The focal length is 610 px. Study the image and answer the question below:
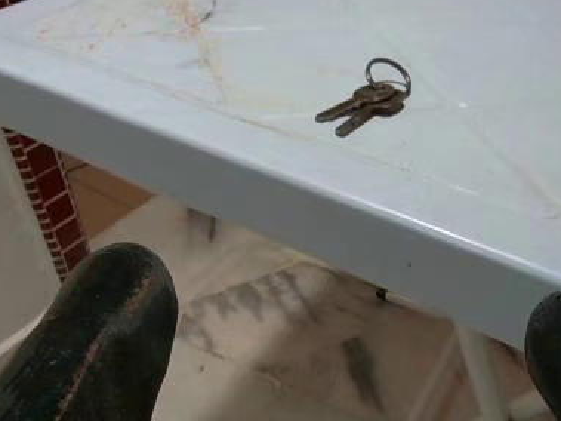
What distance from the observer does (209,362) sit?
1.035m

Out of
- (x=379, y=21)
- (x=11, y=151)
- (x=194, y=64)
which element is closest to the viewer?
(x=194, y=64)

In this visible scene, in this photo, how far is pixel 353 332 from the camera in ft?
3.531

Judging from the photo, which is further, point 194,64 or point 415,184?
point 194,64

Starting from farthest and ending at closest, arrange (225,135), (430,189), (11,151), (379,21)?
(11,151) → (379,21) → (225,135) → (430,189)

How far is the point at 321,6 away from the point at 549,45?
150 millimetres

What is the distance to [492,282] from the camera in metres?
0.227

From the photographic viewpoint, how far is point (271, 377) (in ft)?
3.306

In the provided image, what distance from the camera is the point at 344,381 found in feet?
3.259

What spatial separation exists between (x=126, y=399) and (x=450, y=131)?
9.65 inches

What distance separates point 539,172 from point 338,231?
94 millimetres

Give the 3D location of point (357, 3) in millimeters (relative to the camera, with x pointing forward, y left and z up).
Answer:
(423, -54, 142)

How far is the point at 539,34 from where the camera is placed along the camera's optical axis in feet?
1.262

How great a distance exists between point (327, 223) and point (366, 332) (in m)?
0.852

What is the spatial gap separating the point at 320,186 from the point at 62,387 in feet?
0.663

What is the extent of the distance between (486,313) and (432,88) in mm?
140

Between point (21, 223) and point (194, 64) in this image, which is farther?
point (21, 223)

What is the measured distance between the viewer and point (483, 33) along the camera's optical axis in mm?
383

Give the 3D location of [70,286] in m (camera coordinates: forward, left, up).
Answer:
(0.085, 0.029, -0.011)

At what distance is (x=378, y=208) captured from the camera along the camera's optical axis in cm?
24.6

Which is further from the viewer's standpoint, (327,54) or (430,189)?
(327,54)

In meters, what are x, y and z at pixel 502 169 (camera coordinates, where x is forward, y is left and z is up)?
(0.266, -0.100, 0.019)

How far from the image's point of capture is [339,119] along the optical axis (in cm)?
30.1
